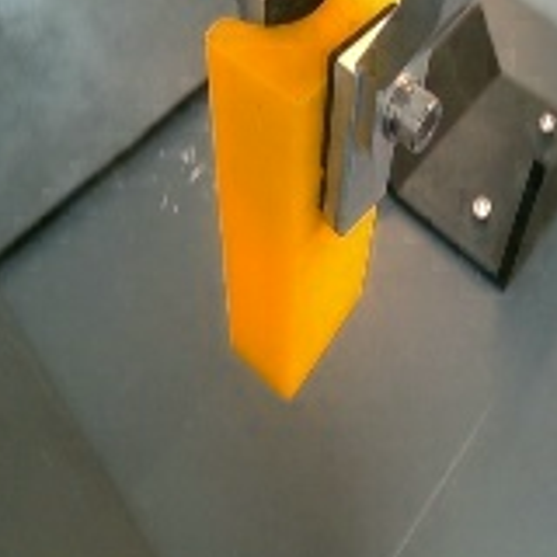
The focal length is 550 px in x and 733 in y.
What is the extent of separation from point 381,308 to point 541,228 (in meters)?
0.10

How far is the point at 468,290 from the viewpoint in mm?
308

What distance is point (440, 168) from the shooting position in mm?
342

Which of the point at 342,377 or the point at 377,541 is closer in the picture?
the point at 377,541

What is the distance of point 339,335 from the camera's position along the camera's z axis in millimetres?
299

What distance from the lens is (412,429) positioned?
27.2 centimetres

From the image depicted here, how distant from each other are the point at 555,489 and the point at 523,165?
6.11 inches

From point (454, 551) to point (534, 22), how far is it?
32.0 centimetres

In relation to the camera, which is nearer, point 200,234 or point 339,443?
point 339,443

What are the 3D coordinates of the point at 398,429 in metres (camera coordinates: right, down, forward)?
(0.060, 0.057, 0.273)

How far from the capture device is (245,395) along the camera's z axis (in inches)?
11.27

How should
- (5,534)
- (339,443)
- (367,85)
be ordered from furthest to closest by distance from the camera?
(339,443) > (5,534) > (367,85)

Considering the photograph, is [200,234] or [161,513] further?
[200,234]

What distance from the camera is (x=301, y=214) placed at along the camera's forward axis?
144 millimetres

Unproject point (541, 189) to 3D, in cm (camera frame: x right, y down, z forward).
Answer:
(12.6, -3.2, 25.8)

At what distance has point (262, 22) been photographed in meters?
0.13

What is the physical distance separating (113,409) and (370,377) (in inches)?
5.34

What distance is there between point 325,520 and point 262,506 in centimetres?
3.0

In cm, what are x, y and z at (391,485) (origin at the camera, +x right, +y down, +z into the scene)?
(5.4, 7.4, 26.0)

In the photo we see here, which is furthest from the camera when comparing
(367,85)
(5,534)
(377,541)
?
(377,541)

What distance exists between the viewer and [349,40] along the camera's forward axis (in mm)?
128

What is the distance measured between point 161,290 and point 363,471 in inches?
5.46

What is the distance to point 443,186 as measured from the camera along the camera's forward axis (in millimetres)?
335
